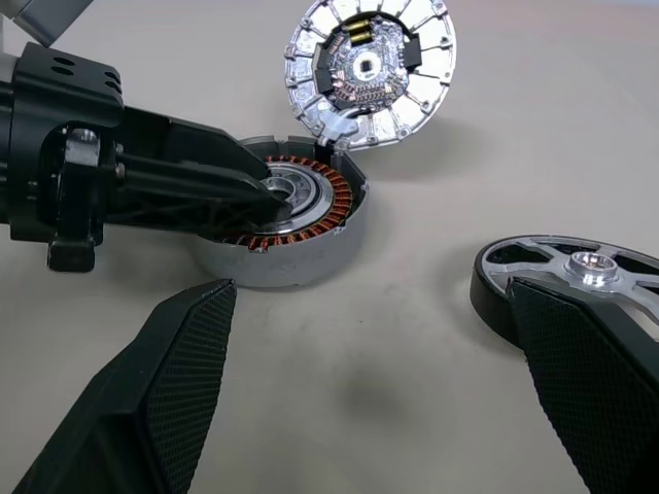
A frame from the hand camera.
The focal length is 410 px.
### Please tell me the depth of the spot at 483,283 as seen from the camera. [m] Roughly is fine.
0.16 m.

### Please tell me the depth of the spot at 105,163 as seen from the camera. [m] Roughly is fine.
0.12 m.

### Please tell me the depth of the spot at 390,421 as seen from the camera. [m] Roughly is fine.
0.13 m.

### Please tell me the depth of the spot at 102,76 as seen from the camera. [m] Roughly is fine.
0.14 m.

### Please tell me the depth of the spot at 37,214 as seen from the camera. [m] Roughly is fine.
0.12 m.

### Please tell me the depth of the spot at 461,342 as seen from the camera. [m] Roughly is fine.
0.16 m.

